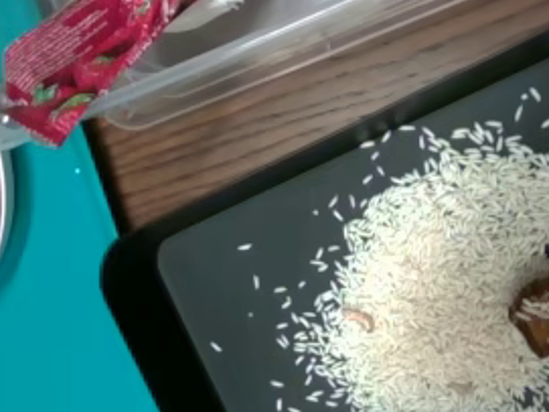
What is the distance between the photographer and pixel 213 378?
0.345 meters

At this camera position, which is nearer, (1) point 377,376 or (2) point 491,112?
(2) point 491,112

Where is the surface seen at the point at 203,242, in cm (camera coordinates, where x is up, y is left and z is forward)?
(-1.9, 3.6, 33.3)

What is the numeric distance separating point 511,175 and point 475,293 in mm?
55

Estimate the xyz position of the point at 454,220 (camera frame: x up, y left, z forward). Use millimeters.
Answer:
(-7, -81, 297)

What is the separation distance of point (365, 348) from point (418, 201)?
0.076 m

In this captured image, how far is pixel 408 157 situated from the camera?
0.982 ft

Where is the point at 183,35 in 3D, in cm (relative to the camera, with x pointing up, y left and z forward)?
(7.7, 4.1, 29.9)

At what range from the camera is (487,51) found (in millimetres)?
287

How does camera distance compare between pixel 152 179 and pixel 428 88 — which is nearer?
pixel 428 88

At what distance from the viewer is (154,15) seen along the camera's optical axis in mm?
253

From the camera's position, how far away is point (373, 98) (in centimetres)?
30.3

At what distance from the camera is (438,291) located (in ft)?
0.992

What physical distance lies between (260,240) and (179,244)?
0.143 feet

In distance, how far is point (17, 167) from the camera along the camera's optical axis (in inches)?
14.08

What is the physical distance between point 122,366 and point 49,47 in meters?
0.188

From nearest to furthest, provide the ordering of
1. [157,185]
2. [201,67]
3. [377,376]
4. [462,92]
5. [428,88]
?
[201,67]
[428,88]
[462,92]
[377,376]
[157,185]

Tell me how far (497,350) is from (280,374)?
0.349ft

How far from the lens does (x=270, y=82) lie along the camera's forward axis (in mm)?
314

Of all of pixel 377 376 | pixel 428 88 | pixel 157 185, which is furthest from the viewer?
pixel 157 185

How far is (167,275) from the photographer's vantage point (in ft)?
1.120

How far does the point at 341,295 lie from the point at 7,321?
0.199 metres

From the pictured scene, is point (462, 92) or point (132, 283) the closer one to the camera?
point (462, 92)
